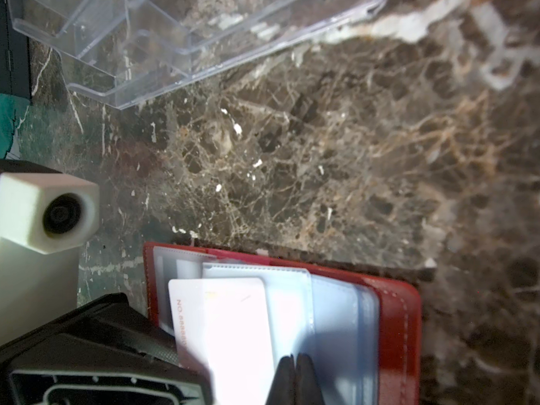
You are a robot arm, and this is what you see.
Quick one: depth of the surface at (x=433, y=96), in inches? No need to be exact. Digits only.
3

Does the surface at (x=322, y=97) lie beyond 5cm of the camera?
Yep.

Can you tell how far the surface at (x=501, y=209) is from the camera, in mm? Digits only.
59

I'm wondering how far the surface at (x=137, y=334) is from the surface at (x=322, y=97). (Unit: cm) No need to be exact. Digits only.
14

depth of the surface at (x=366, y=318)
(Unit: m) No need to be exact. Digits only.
0.07

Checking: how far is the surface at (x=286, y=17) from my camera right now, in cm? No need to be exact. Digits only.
10

